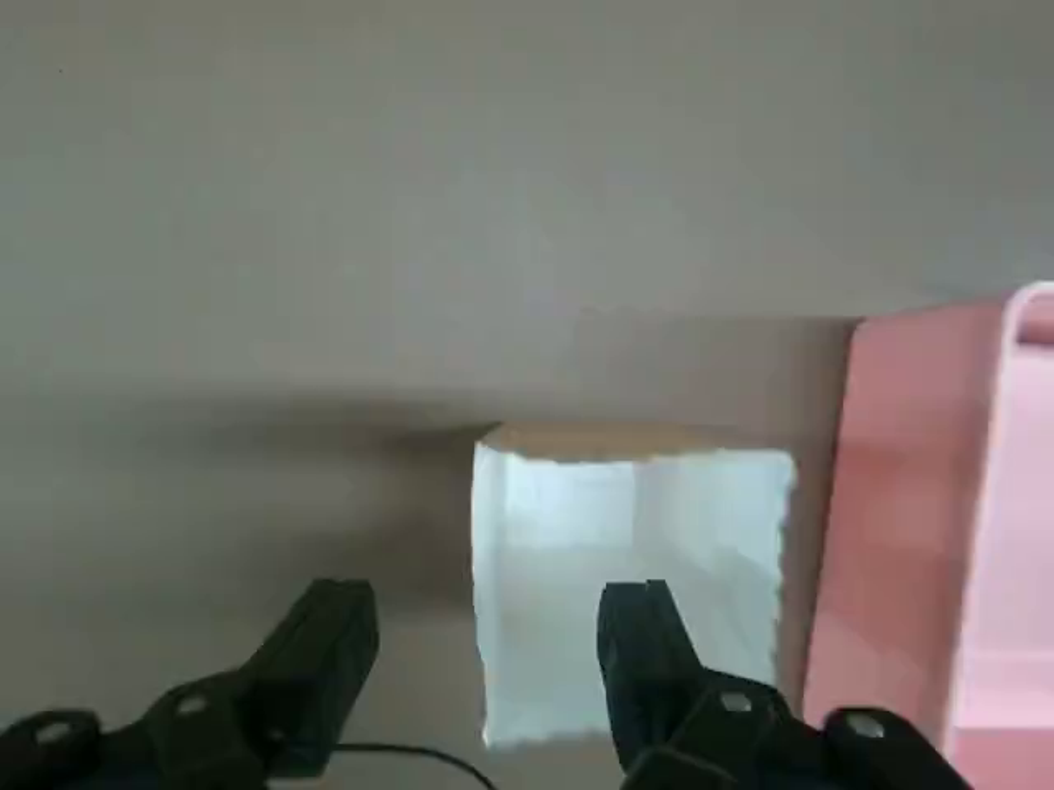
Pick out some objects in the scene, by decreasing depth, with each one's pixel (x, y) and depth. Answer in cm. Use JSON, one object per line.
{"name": "pink plastic bin", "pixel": [936, 601], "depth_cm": 24.6}
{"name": "white cardboard box", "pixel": [560, 514], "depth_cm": 17.2}

